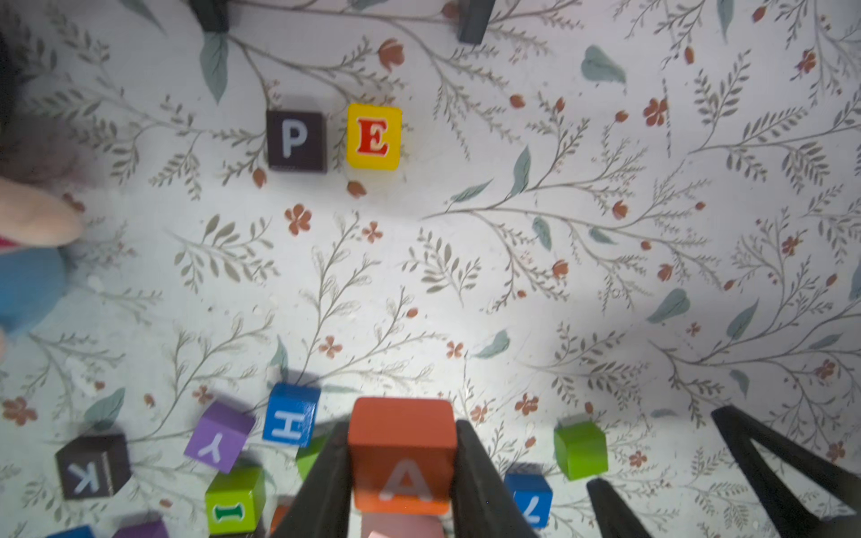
Question: If the purple cube at <222, 430> were nudged slightly rightward in the image, would it get farther sideways from the block at <402, 438>?
Answer: no

Question: To switch this shot from landscape to portrait, suppose you rotate it a quarter turn to the left, counterclockwise. Would the purple cube at <222, 430> then sit above or below the block at <402, 438>?
Answer: below

Question: With one ping from a sonar on the camera, would it pick up the echo off the block at <402, 438> before the one off the purple cube at <222, 430>?
Answer: yes

